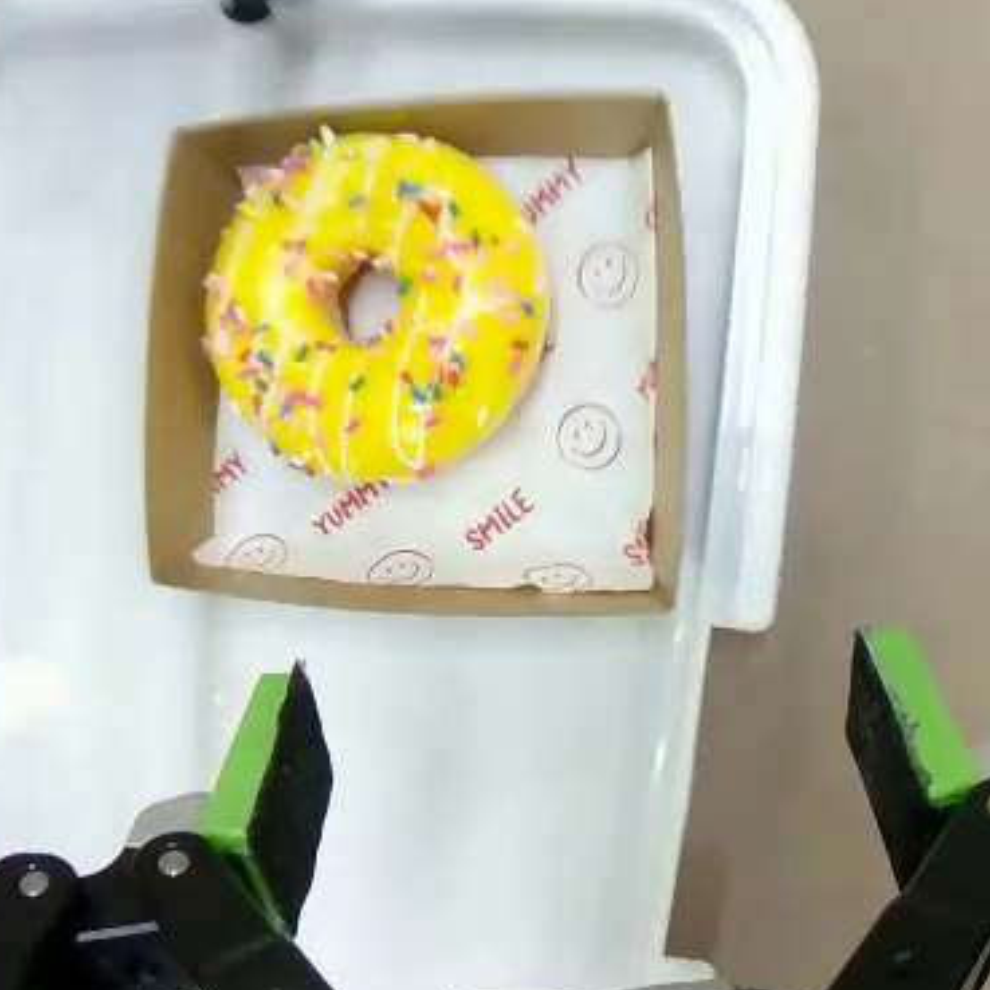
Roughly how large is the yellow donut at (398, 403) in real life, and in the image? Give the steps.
Real size ~ 8.9 cm
Opposite edges: (366, 477), (388, 137)
Apparent size = sqrt((388 - 366)**2 + (477 - 137)**2) = 341 px
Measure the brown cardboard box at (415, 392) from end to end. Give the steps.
Real size ~ 13.3 cm
Opposite edges: (415, 105), (415, 613)
Apparent size = 613 - 105 = 508 px
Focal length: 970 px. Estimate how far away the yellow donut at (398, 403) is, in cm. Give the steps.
Depth = focal length * real size / apparent size = 970 * 8.9 / 341 = 25.3 cm
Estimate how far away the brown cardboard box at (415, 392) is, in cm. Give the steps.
Depth = focal length * real size / apparent size = 970 * 13.3 / 508 = 25.4 cm
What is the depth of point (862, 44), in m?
0.264
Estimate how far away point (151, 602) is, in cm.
28.0
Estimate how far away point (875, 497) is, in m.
0.253
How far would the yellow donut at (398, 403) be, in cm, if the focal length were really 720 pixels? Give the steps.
Depth = focal length * real size / apparent size = 720 * 8.9 / 341 = 18.8 cm
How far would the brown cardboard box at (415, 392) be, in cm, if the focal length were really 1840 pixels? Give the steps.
Depth = focal length * real size / apparent size = 1840 * 13.3 / 508 = 48.2 cm
